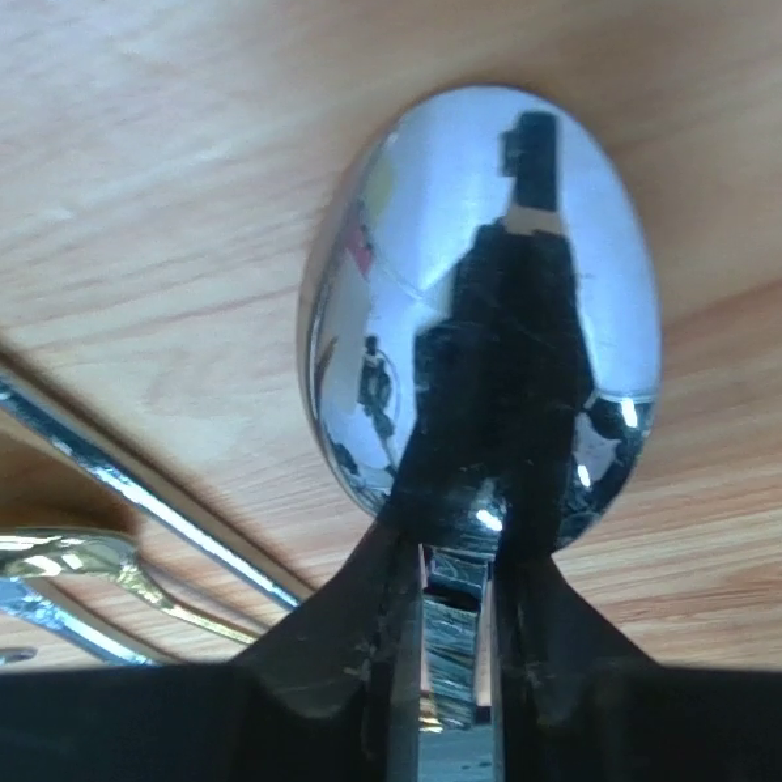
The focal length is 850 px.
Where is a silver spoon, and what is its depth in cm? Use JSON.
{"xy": [479, 344], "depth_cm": 9.5}
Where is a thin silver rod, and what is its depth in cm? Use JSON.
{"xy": [101, 455], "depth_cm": 13.2}
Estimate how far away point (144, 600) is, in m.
0.190
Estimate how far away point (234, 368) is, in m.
0.116
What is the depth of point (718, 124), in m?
0.081
